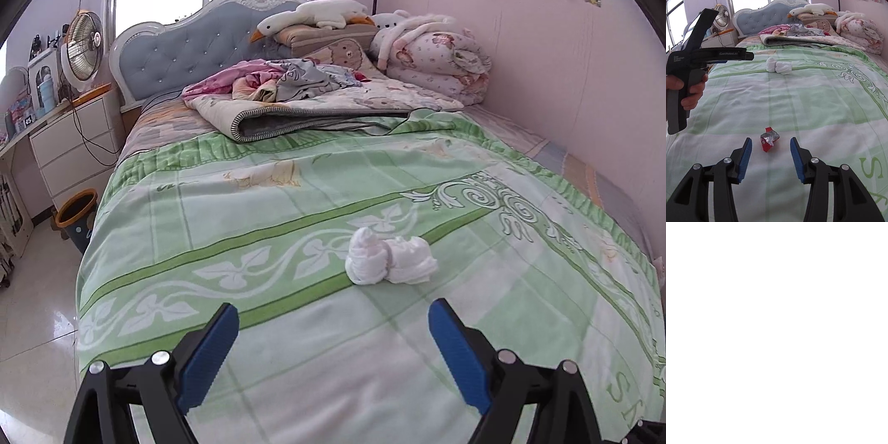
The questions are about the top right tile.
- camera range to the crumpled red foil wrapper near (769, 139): 14.6 cm
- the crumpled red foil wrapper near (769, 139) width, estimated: 2.9 cm
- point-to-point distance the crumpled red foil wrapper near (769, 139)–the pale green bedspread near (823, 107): 12.7 cm
